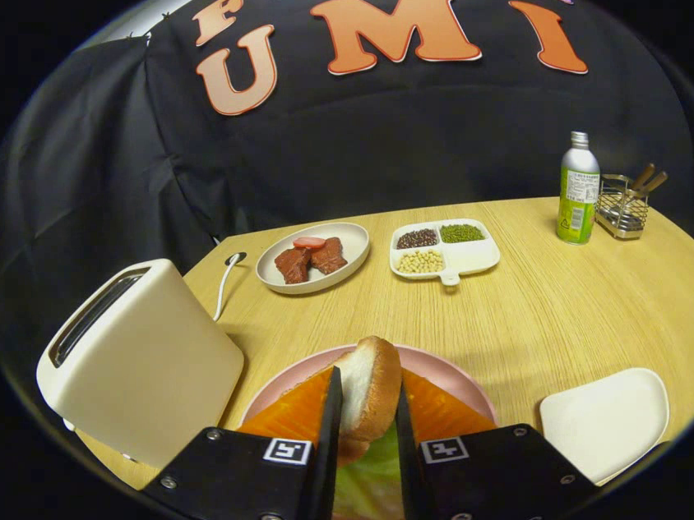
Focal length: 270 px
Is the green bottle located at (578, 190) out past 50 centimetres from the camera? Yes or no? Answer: no
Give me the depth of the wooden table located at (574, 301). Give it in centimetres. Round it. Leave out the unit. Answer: 23
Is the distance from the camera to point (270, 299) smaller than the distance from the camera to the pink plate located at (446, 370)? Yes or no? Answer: no
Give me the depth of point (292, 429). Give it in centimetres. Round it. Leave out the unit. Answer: 8
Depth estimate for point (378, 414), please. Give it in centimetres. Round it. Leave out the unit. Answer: 9
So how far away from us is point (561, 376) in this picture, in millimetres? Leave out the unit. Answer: 163
